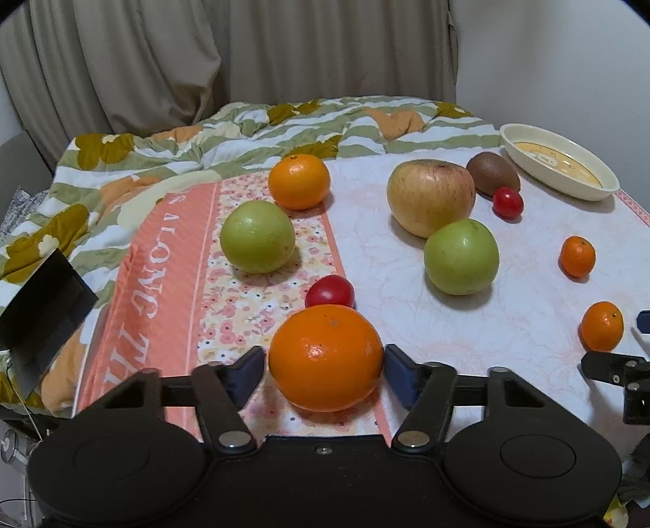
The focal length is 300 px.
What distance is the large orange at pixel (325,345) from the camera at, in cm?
approximately 13.4 cm
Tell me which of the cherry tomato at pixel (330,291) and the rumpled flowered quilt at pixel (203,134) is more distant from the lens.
the rumpled flowered quilt
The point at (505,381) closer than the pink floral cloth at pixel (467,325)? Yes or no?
yes
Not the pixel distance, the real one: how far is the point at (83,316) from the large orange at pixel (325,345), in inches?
approximately 23.8 in
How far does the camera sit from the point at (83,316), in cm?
approximately 47.6 cm
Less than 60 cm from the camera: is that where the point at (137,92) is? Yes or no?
no
